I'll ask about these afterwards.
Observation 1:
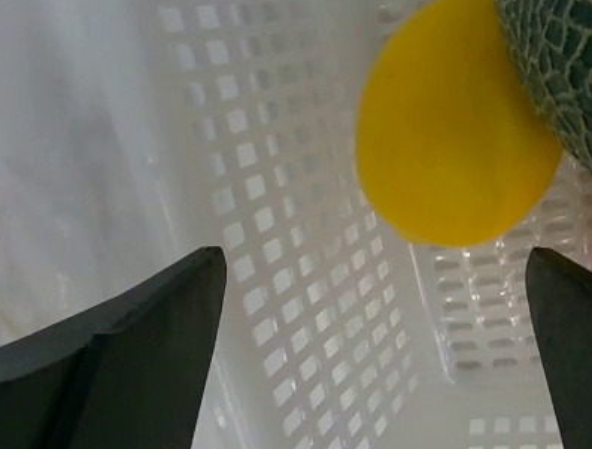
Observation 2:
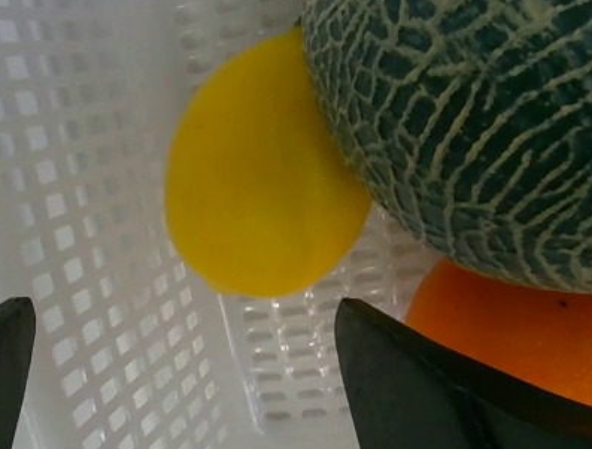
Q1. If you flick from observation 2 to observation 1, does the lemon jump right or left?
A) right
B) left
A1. A

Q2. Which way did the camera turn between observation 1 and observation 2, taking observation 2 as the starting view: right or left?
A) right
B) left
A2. B

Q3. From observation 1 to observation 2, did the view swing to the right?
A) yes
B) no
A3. A

